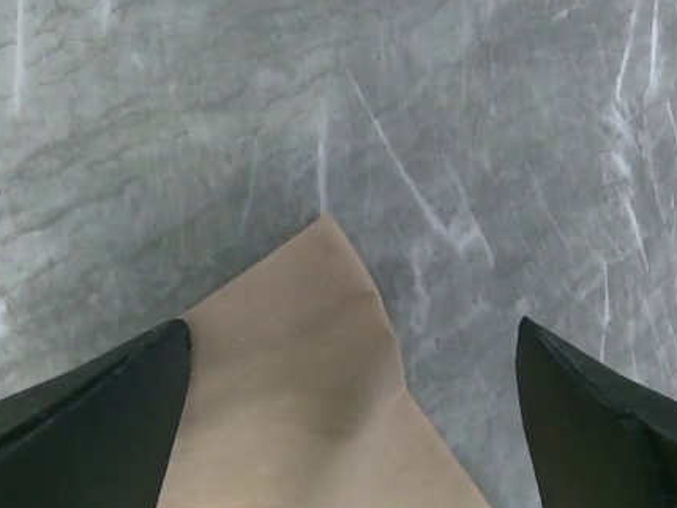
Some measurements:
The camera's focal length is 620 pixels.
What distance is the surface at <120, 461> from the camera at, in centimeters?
11.0
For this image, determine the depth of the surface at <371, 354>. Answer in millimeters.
170
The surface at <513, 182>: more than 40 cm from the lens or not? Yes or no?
no
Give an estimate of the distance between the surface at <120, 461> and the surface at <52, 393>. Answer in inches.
0.8
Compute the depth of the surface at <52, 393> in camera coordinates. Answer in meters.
0.099
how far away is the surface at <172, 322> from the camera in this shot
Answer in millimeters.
143
